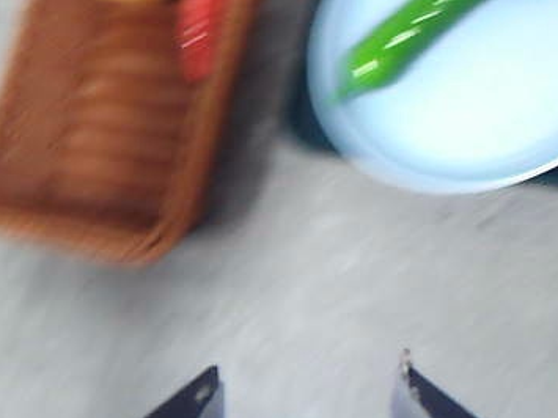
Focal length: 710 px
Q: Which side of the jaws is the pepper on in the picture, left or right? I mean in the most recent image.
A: Right
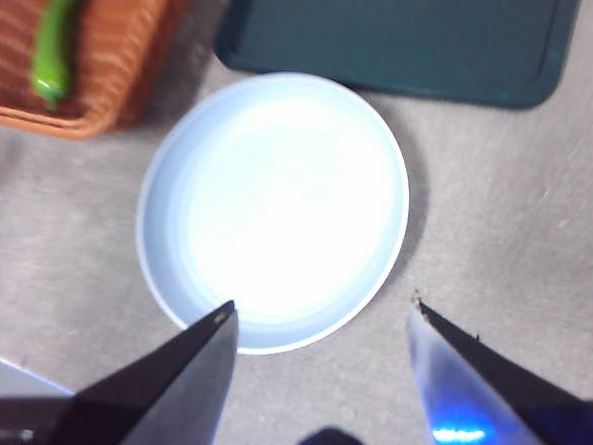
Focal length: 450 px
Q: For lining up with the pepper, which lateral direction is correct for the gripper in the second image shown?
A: Left
